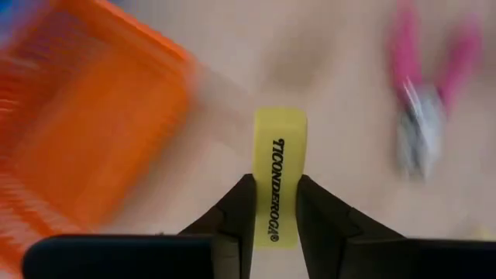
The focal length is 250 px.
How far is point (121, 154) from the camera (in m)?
0.193
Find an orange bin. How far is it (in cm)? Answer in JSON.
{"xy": [95, 95], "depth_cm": 20.0}
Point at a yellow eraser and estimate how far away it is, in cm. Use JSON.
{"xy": [280, 151], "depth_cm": 9.1}
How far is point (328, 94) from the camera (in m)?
0.199
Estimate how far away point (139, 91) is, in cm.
20.0
